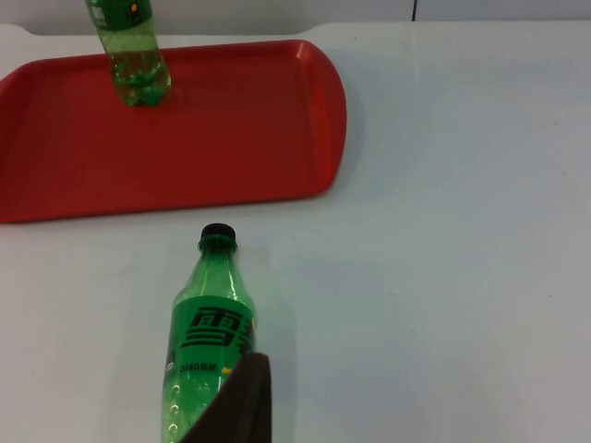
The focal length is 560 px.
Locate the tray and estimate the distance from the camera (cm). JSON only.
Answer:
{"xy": [306, 129], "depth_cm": 59.0}

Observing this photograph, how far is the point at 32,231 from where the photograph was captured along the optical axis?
52.1 centimetres

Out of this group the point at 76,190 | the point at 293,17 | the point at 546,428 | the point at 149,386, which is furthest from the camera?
the point at 293,17

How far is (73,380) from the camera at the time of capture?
0.423m

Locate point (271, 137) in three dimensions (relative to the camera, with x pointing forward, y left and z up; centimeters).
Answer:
(58.4, 2.4, 10.4)

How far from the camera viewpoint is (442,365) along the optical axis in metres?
0.416

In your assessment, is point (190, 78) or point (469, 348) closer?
point (469, 348)

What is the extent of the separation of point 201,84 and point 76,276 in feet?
0.913

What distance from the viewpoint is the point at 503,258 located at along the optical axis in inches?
18.67

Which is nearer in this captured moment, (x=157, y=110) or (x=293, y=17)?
(x=157, y=110)

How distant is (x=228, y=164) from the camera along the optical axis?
22.06 inches

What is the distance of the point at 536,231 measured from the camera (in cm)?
49.2

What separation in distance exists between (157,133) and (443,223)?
309mm

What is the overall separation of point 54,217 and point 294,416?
0.291 m

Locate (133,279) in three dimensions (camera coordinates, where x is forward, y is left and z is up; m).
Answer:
(0.480, 0.137, -0.035)

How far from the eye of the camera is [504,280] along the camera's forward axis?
461 mm

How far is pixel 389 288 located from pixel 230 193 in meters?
0.178

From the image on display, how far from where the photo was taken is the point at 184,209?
529mm
